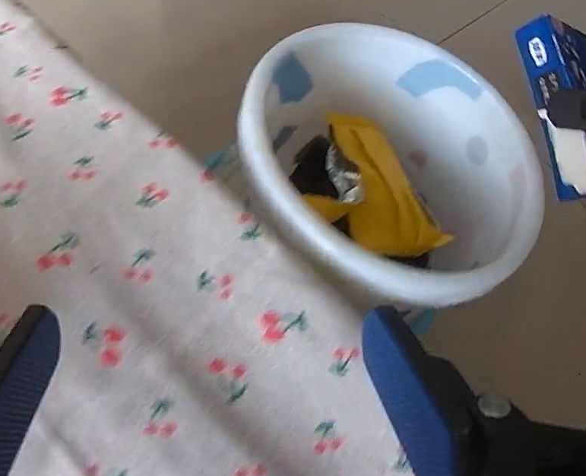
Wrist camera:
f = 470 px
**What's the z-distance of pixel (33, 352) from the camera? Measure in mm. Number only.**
87

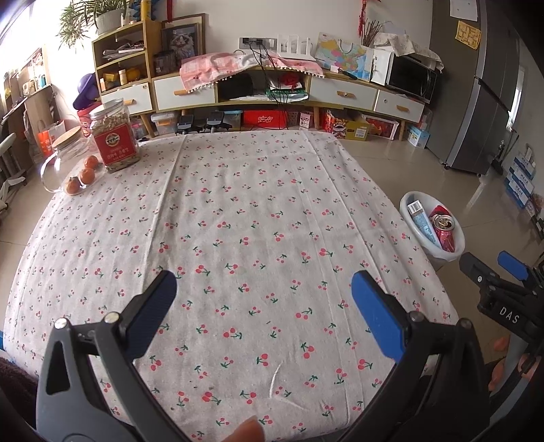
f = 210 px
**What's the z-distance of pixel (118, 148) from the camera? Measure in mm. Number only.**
353

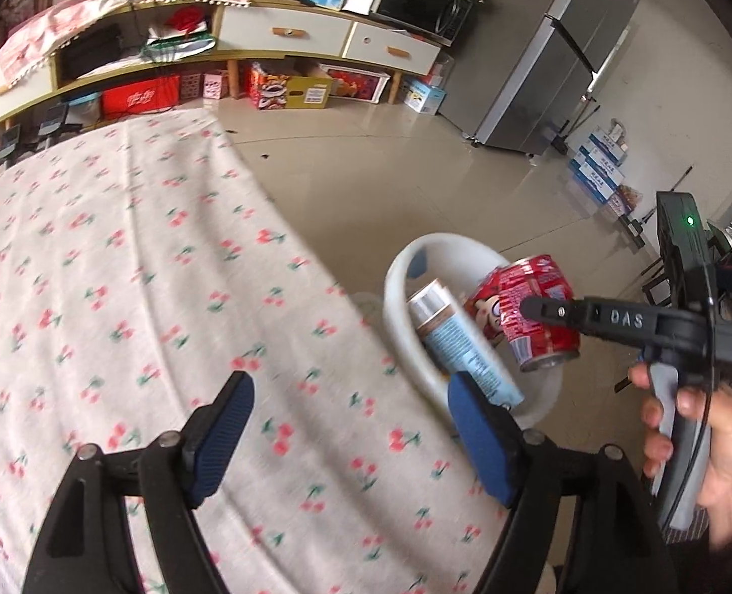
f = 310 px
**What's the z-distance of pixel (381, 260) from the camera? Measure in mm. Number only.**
672

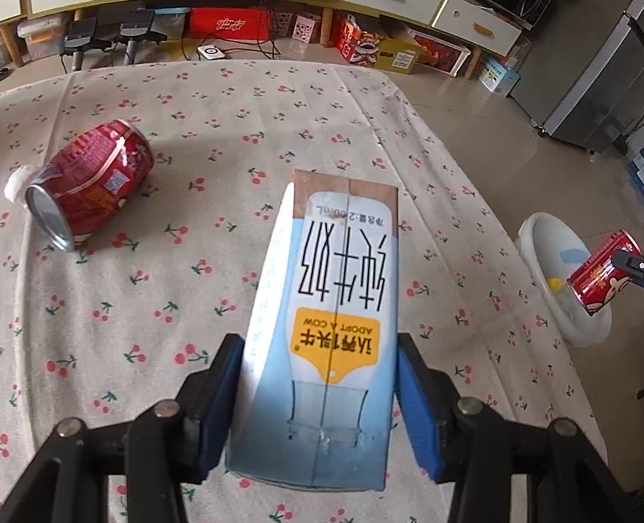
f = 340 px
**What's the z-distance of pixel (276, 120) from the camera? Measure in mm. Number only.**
285

